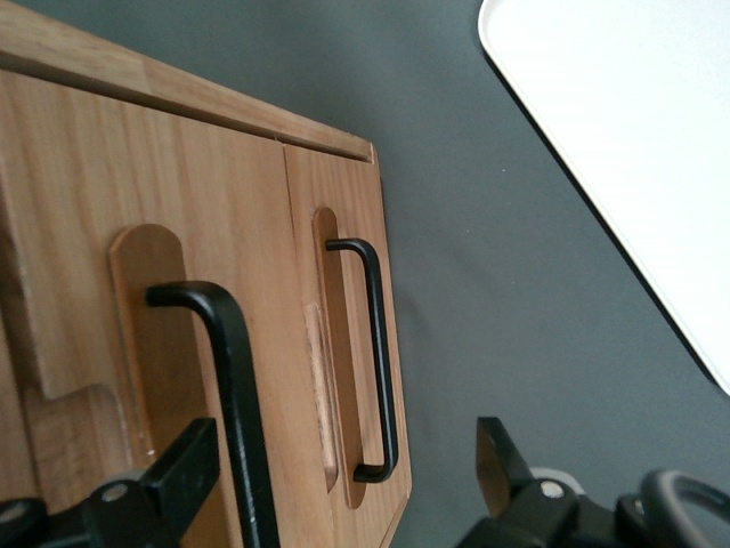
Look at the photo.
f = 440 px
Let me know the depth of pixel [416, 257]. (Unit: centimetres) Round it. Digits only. 41
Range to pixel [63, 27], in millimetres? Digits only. 129
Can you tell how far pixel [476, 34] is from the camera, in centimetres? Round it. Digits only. 36
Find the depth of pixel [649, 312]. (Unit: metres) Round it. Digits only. 0.35
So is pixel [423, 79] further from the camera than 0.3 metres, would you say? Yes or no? Yes
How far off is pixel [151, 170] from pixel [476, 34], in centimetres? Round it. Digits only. 30
